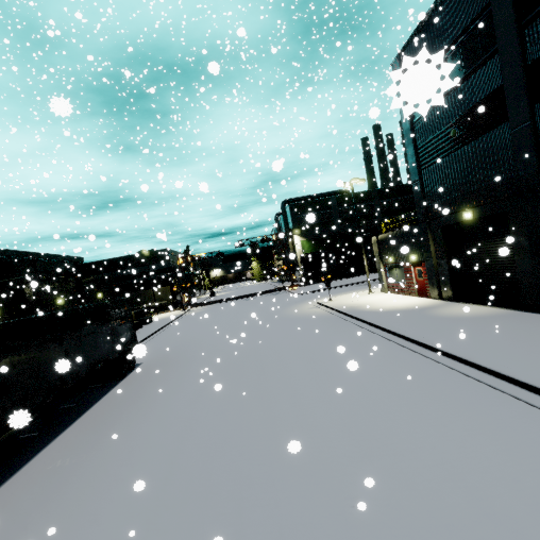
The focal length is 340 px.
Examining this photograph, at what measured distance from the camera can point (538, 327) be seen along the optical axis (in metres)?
12.0

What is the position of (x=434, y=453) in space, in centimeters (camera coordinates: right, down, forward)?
(313, 352, 637)

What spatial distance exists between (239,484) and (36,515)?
4.22 m

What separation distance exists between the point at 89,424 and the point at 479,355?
42.0 ft

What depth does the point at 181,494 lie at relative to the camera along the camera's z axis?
6488 mm

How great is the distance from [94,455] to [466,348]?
11.7 m

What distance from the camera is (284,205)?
211 feet

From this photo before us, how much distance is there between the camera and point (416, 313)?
18.3 m

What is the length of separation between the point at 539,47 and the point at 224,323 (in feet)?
84.3

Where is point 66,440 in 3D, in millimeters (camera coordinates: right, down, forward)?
(-6272, 5286, 10228)

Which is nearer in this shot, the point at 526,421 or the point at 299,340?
the point at 526,421

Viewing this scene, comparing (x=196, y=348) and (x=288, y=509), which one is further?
(x=196, y=348)

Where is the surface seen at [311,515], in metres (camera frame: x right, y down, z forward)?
(0.68, 3.98, 5.34)

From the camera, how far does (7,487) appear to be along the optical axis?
26.3 feet

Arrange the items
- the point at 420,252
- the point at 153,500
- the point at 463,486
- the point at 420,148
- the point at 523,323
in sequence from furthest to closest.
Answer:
the point at 420,252, the point at 420,148, the point at 523,323, the point at 153,500, the point at 463,486

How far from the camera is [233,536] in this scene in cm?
518

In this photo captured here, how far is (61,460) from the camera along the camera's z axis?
29.3 feet

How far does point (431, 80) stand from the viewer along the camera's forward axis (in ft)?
3.19

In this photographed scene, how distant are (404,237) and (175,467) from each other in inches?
848

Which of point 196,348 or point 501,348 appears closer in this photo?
point 501,348

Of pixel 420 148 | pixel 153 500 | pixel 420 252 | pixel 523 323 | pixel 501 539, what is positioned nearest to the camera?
pixel 501 539

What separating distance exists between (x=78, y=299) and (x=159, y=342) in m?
11.5

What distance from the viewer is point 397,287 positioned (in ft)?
88.3
